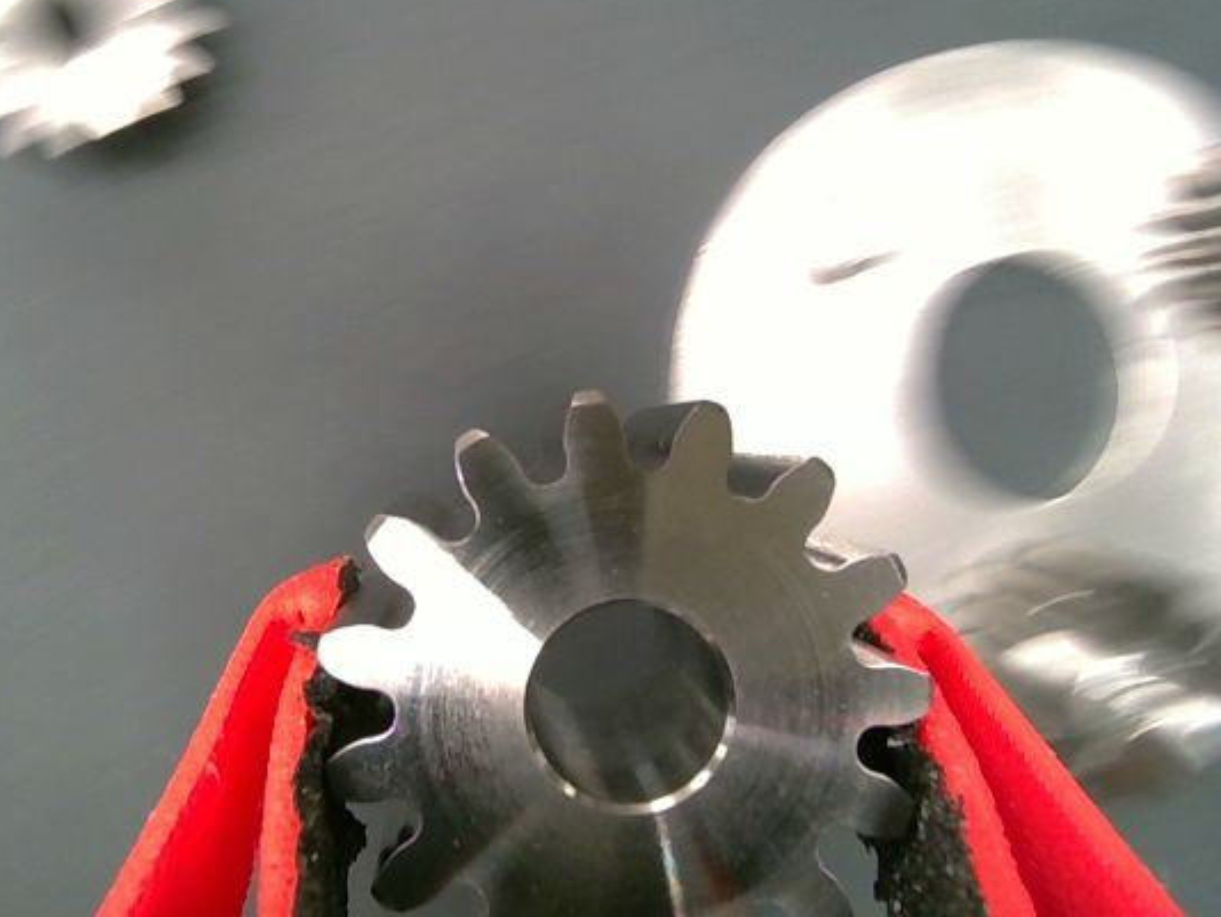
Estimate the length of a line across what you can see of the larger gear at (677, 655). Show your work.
Real size ~ 4.7 cm
Edge pixels: (321, 650), (885, 659)
Apparent size = sqrt((885 - 321)**2 + (659 - 650)**2) = 564 px
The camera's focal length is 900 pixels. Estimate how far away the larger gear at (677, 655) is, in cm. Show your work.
Depth = focal length * real size / apparent size = 900 * 4.7 / 564 = 7.5 cm
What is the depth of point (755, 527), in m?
0.073
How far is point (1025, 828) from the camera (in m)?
0.068
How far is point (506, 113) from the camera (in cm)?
18.3
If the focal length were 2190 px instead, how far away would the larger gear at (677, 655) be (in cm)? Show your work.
Depth = focal length * real size / apparent size = 2190 * 4.7 / 564 = 18.2 cm
